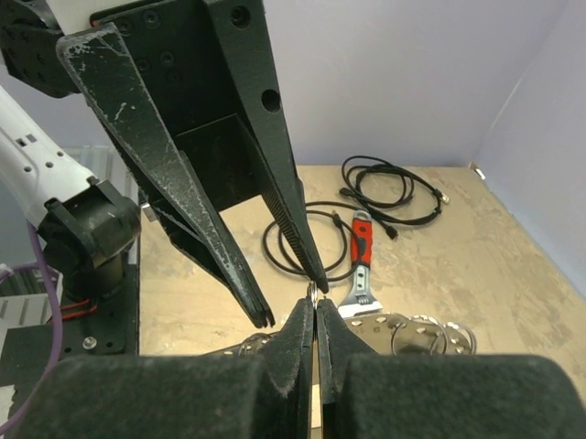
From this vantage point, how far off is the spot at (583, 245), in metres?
0.675

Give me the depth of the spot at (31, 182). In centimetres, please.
39.3

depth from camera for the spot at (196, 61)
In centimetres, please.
16.2

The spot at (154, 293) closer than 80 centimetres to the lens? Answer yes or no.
Yes.

